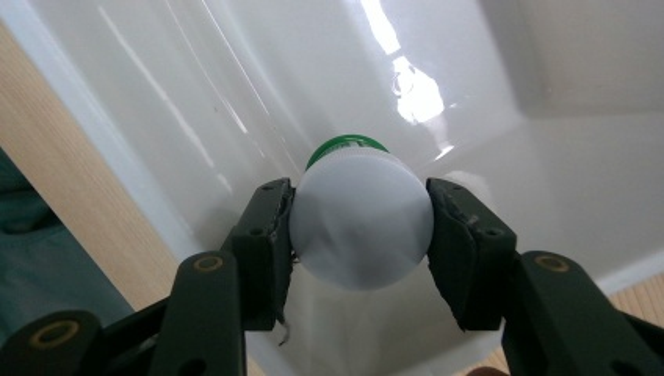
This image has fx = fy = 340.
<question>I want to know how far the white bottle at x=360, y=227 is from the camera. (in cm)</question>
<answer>9.0 centimeters.</answer>
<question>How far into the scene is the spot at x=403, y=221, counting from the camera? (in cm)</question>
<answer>9.0 centimeters.</answer>
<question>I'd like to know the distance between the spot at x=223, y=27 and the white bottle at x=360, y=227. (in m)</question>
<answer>0.149 meters.</answer>
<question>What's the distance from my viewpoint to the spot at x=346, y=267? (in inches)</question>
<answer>3.6 inches.</answer>
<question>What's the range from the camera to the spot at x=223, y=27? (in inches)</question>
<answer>7.2 inches.</answer>
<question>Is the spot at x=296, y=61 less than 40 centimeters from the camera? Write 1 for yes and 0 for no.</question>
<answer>1</answer>
